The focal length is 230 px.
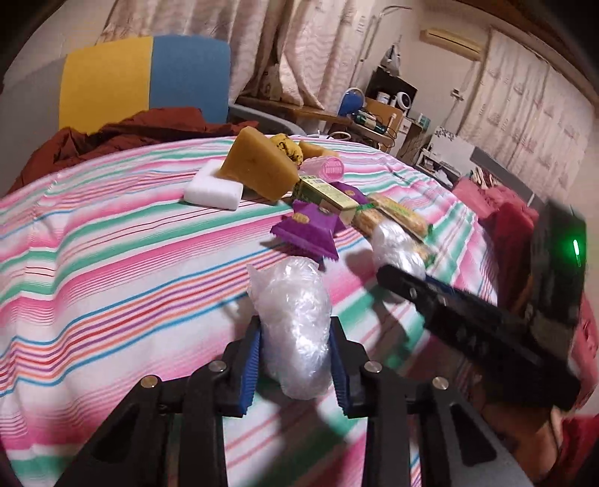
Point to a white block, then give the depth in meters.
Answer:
[213, 189], 0.208 meters

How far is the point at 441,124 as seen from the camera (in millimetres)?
2089

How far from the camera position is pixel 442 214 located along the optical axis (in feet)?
1.27

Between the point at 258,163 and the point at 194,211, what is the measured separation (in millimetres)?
80

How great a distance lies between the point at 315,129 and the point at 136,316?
122.8 cm

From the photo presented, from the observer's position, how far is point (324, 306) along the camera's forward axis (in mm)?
112

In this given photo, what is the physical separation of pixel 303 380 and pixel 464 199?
1381 mm

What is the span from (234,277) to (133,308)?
7.3cm

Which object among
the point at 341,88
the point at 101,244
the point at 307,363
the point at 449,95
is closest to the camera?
the point at 307,363

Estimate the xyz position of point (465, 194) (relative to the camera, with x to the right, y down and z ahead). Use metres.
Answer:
(1.082, -0.427, 1.113)

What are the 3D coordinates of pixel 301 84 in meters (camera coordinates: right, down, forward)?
(0.044, -1.047, 1.060)

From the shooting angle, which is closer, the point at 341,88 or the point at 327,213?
the point at 327,213

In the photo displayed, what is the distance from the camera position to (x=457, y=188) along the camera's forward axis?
1220 mm

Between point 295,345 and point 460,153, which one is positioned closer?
point 295,345

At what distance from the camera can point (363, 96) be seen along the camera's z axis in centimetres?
170.6

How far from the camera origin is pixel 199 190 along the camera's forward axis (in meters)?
0.20

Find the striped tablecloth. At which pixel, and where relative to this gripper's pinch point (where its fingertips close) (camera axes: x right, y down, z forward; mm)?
[112, 262], offset (-135, -34, 2)

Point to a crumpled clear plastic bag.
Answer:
[292,322]

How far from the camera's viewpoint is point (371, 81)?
1.76 m

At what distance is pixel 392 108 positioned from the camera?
1751mm
